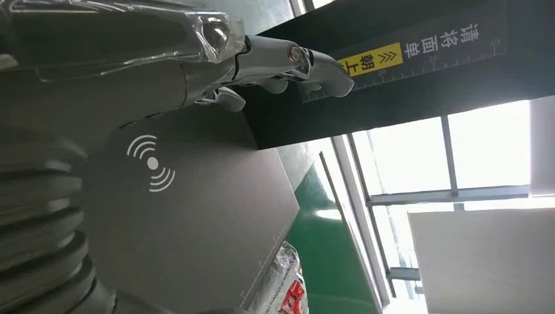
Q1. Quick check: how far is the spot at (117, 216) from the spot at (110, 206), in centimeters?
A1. 1.2 cm

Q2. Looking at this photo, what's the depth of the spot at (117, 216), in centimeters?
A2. 24.8 cm

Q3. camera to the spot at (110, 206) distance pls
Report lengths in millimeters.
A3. 244 mm

